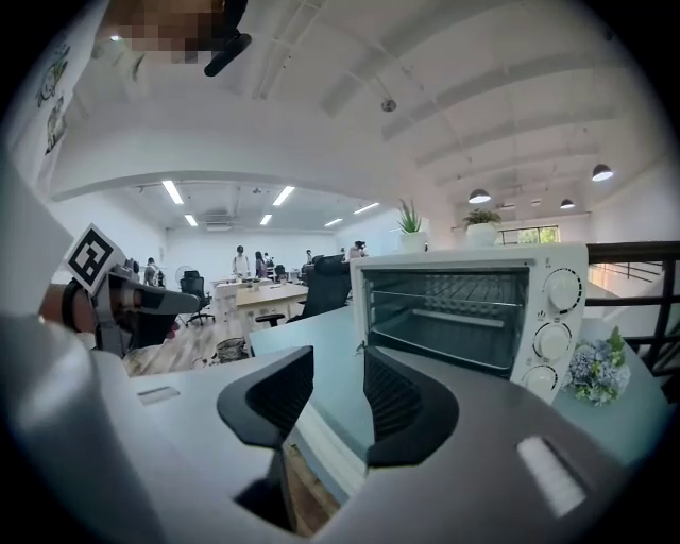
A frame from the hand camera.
Find the distance between pixel column 363, row 194 and pixel column 389, row 143.
(1) 354 centimeters
(2) 234 centimeters
(3) 102 centimeters
(4) 155 centimeters
-> 4
What's the camera's distance to pixel column 350, row 169?
(1) 126 centimeters
(2) 249 centimeters
(3) 64 centimeters
-> 2
Distance to pixel column 363, row 194 exceeds distance to pixel column 247, row 290 by how much?
(1) 88 centimeters
(2) 163 centimeters
-> 1
Estimate the distance from the camera to pixel column 389, row 143.
(1) 635 centimeters
(2) 290 centimeters
-> 2
Tell me the distance from the camera to pixel column 444, row 171.
(1) 350 centimeters
(2) 692 centimeters
-> 1
I need the actual distance from pixel column 444, row 171 to pixel column 350, row 169, not the on-screen one.
(1) 301 centimeters
(2) 569 centimeters
-> 1
Is pixel column 398, row 327 or is pixel column 313, row 153 the farther one from the camera?
(1) pixel column 398, row 327
(2) pixel column 313, row 153
-> 2
